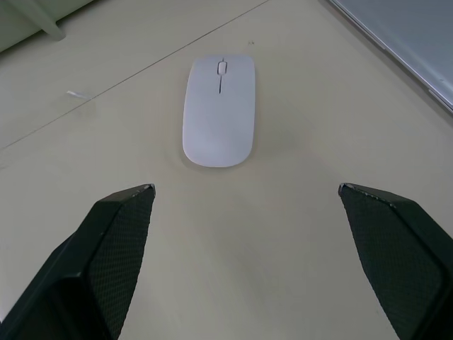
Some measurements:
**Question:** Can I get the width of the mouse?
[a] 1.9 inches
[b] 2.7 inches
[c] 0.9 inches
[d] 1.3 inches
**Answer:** b

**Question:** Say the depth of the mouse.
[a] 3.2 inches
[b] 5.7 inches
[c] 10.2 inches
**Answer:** c

